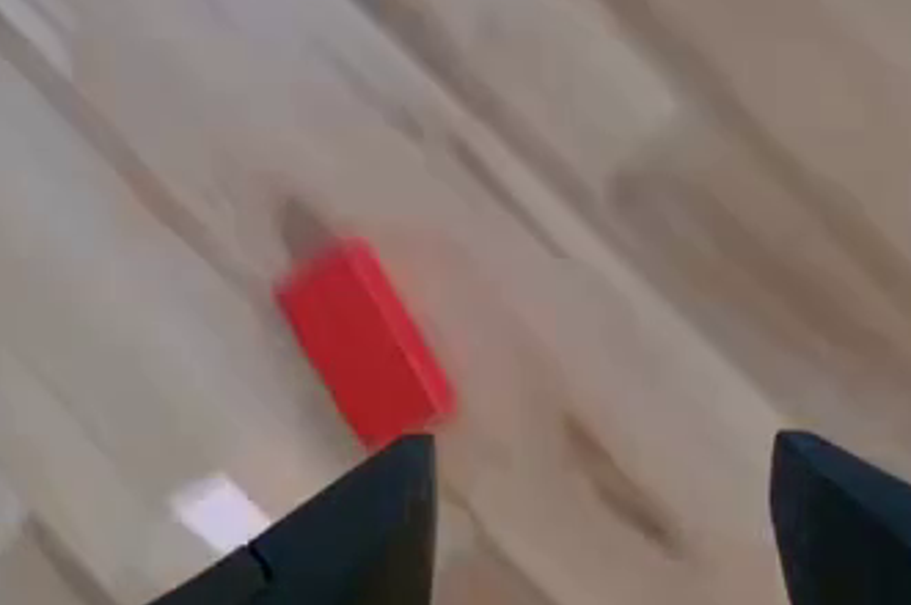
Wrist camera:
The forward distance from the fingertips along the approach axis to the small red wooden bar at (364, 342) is 157 millimetres.
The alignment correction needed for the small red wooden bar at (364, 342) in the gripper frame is 61 millimetres left and 47 millimetres down.
